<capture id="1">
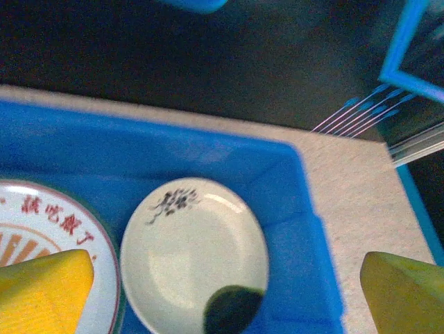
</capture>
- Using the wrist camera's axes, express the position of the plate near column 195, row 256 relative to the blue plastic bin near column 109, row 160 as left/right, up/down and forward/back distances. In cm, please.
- 7.3 centimeters to the right / 9.5 centimeters down / 3.0 centimeters forward
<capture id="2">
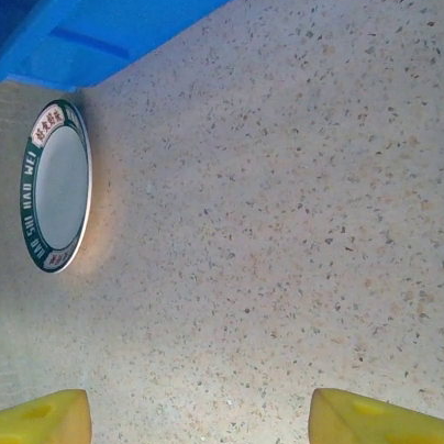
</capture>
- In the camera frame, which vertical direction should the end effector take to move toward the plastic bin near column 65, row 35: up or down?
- up
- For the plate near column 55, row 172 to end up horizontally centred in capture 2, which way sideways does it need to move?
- right
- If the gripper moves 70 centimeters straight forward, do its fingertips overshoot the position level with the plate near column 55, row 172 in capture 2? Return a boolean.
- true
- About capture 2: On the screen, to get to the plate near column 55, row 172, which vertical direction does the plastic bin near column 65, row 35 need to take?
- down
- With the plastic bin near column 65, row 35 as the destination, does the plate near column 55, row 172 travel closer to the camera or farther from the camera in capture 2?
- closer
